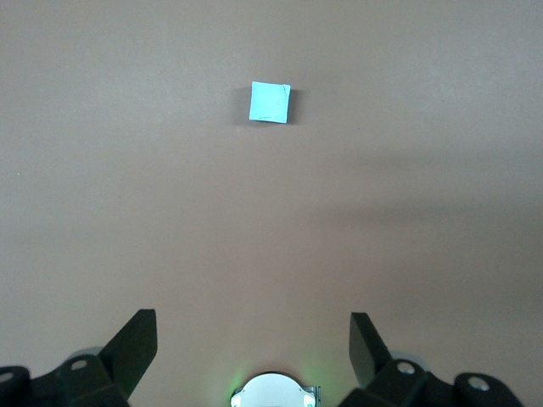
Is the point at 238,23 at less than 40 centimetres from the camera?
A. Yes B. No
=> B. No
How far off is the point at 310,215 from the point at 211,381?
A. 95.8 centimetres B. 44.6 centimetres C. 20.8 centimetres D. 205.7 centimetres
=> B. 44.6 centimetres
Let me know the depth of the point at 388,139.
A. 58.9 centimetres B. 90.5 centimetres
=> A. 58.9 centimetres
